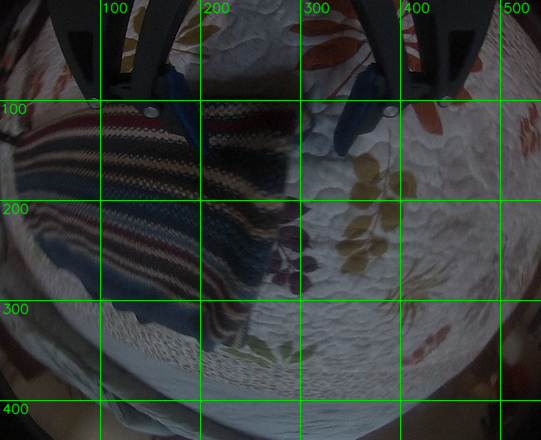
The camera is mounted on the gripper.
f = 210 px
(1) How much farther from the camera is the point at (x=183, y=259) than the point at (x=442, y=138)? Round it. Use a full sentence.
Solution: Relative to the point at (x=442, y=138), the point at (x=183, y=259) is further back by 0.05 metres.
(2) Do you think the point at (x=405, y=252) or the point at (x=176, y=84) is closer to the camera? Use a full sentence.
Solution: When the point at (x=405, y=252) and the point at (x=176, y=84) are compared by distance to the camera, the closer is the point at (x=176, y=84).
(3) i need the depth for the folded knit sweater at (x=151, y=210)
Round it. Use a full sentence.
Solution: The folded knit sweater at (x=151, y=210) appears at a camera distance of 0.15 metres.
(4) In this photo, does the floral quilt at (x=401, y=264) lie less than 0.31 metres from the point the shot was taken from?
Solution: Yes.
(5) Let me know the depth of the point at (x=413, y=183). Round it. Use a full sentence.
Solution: From the viewpoint of this photo, the point at (x=413, y=183) is 0.13 metres away.
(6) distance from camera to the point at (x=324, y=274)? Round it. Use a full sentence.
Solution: The estimated depth of the point at (x=324, y=274) from the camera is 0.17 metres.
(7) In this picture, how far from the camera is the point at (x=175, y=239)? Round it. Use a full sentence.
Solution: The distance from the camera to the point at (x=175, y=239) comes out to 0.16 metres.
